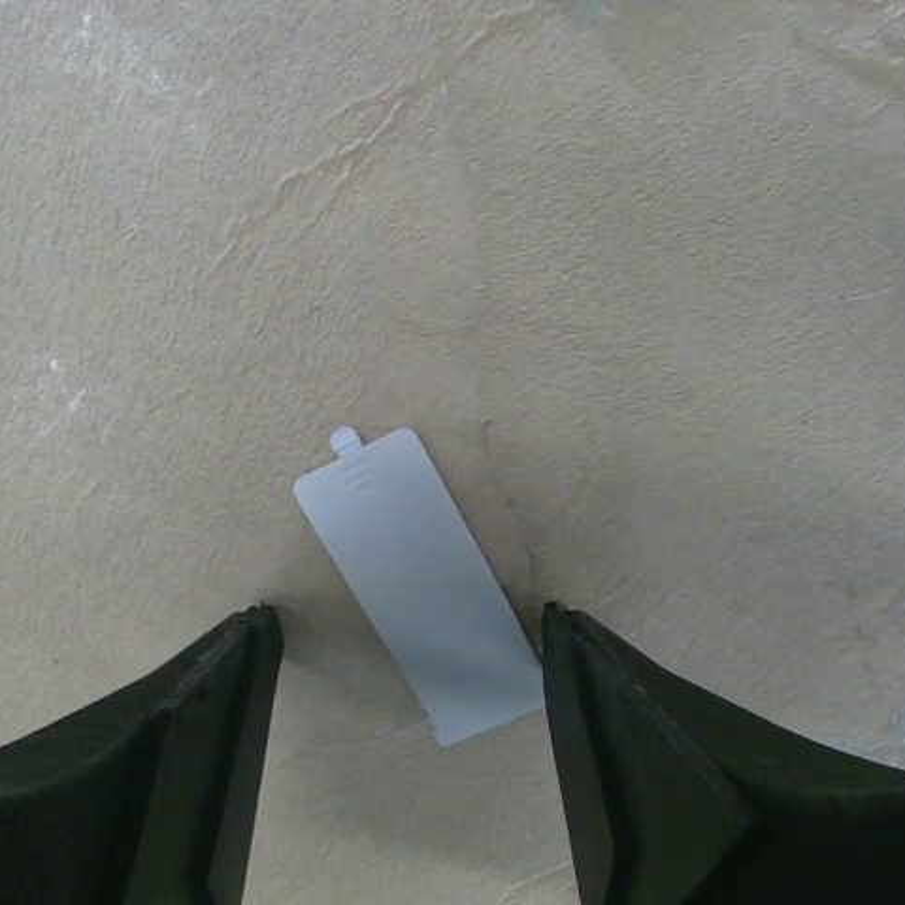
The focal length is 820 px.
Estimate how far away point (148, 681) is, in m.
0.097
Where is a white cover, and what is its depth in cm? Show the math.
Position in the image: (417, 575)
Edge pixels: (363, 610), (478, 546)
Span in the image = √((478 - 363)² + (610 - 546)²) = 132 px
Real span ≈ 2.5 cm
Depth = focal length · real span / span in the image = 820 · 2.5 / 132 = 15.5 cm
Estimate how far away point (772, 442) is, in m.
0.140
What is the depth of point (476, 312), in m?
0.134
